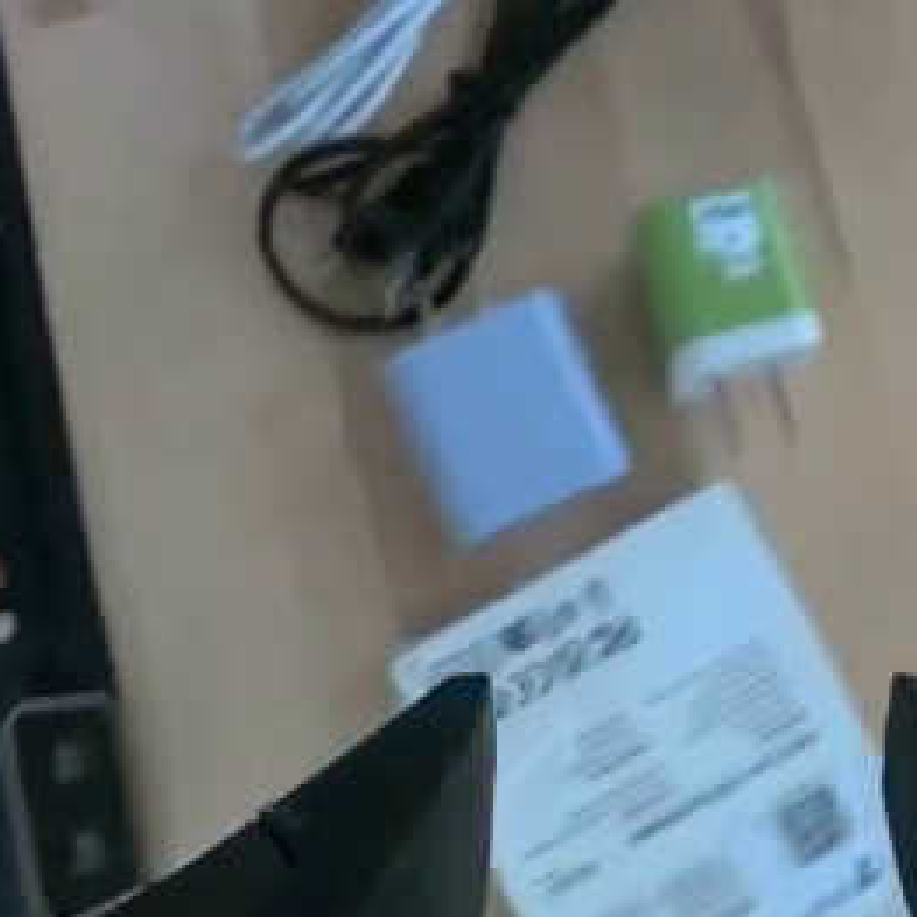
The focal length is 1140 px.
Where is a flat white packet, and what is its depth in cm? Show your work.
Pixel: (663, 789)
Edge pixels: (511, 903), (858, 728)
Span in pixels = √((858 - 511)² + (903 - 728)²) = 389 px
Actual span ≈ 8.0 cm
Distance from the camera = focal length · actual span / span in pixels = 1140 · 8.0 / 389 = 23.4 cm
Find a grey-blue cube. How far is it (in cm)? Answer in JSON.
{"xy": [505, 407], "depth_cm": 23.1}
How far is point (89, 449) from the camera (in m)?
0.252
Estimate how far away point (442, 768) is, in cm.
8.3
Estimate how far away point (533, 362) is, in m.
0.233
